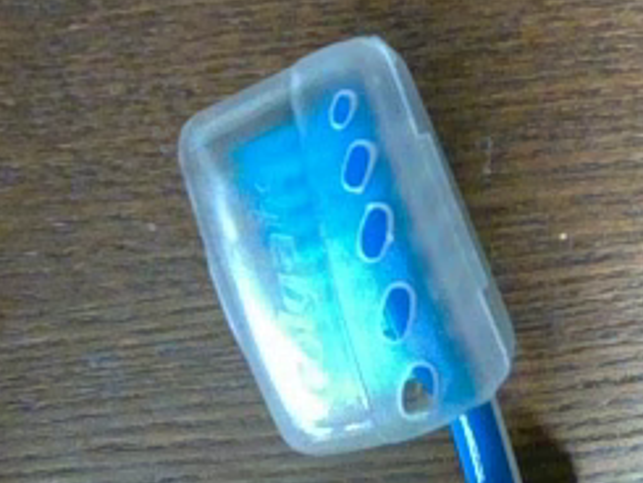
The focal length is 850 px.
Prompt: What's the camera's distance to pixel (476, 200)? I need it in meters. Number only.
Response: 0.091

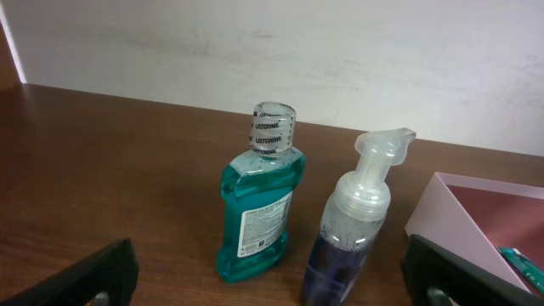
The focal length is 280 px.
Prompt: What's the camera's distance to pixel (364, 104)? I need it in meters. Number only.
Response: 0.601

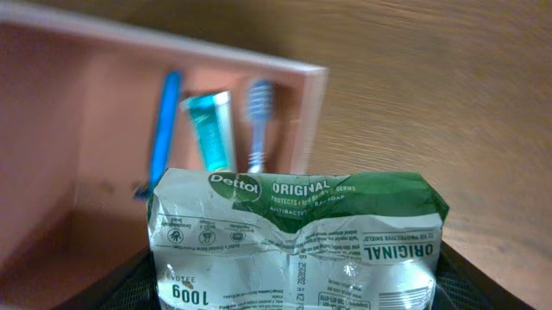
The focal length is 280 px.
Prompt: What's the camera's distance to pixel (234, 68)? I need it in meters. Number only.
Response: 0.238

